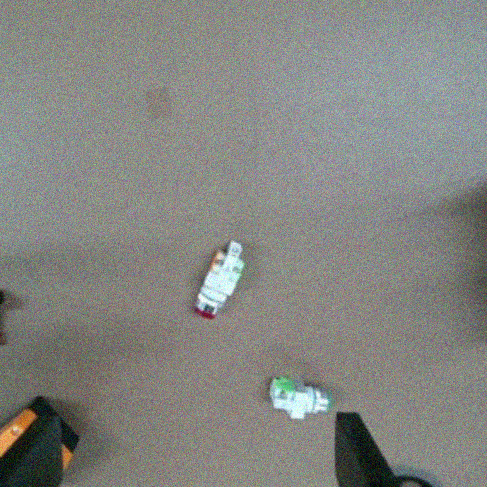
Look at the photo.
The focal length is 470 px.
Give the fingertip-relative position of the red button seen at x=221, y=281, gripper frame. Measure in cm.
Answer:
0.1 cm to the right, 0.5 cm up and 30.1 cm forward.
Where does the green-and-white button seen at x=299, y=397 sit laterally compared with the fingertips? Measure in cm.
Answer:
8.2 cm to the right.
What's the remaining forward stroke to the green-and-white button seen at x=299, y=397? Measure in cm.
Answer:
31.4 cm.
